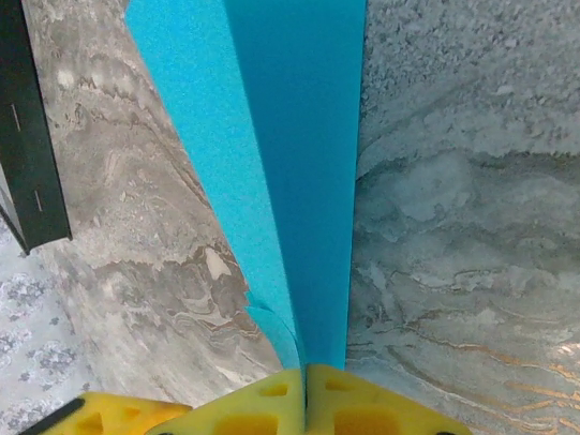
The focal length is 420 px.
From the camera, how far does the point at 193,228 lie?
0.222 meters

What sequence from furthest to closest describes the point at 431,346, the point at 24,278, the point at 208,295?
the point at 24,278, the point at 208,295, the point at 431,346

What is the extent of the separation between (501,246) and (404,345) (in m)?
0.052

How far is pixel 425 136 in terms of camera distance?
107 millimetres

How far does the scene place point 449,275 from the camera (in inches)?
4.53

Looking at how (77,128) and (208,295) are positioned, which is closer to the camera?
(208,295)

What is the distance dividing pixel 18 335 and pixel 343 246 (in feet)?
2.206

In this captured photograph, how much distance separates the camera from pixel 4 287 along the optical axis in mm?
634

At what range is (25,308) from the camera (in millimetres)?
642

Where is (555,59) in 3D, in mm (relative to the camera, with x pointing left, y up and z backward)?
(-52, 31, -81)

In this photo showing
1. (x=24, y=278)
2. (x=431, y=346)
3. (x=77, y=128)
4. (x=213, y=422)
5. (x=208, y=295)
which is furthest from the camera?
(x=24, y=278)

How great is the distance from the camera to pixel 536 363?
10.4 cm

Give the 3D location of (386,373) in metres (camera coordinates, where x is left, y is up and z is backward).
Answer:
(-0.035, -0.056, -0.148)

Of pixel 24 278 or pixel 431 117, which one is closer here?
pixel 431 117

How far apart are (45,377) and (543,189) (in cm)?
73.0

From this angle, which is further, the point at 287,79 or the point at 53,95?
the point at 53,95

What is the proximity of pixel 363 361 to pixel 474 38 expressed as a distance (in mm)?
114

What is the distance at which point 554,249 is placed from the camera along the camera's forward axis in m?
0.092

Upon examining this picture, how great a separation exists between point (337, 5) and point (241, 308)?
15.0 centimetres

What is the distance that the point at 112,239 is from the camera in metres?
0.334

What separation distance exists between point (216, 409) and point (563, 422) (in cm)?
9.2

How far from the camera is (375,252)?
0.133m

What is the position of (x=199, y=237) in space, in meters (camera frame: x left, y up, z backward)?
(0.047, -0.010, -0.220)
